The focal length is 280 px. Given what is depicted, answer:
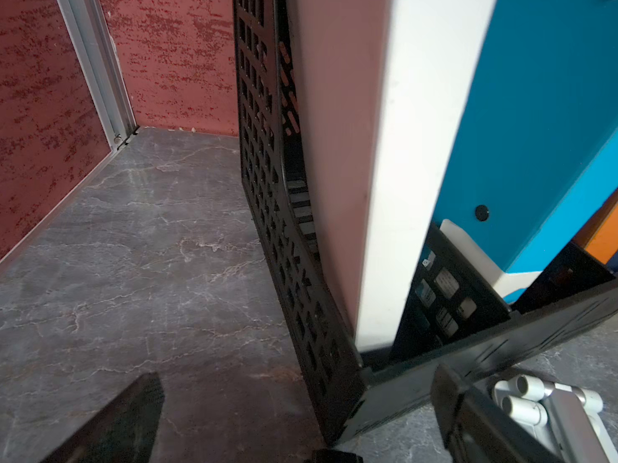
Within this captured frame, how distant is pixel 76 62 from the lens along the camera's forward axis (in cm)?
33.0

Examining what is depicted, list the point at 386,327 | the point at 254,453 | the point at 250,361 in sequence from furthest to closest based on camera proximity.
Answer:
the point at 250,361 > the point at 254,453 > the point at 386,327

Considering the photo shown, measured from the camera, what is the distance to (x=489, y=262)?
0.485 ft

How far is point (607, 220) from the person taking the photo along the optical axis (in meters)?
0.161

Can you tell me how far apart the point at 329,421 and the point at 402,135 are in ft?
0.485

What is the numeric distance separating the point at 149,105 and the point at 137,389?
1.417ft

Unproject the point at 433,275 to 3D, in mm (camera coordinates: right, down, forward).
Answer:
(78, 26, 183)

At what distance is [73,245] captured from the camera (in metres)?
0.244

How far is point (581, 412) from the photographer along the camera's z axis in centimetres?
17.7

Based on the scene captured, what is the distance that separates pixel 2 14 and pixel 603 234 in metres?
0.496

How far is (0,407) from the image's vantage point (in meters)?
0.159

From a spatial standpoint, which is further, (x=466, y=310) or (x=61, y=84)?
(x=61, y=84)

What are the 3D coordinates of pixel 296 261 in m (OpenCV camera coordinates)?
(-0.008, 0.017, 0.170)

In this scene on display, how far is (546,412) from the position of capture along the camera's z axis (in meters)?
0.179

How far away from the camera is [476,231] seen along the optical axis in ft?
0.499

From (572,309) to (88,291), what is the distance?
1.047ft

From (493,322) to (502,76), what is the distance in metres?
0.109

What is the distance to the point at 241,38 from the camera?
0.212 m

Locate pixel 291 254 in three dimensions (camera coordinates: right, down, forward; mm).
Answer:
(-11, 13, 177)

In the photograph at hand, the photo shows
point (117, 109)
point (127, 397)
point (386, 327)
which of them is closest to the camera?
point (127, 397)

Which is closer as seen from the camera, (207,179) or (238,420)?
(238,420)

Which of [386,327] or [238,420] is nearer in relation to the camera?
[386,327]

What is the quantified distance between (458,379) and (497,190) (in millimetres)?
89
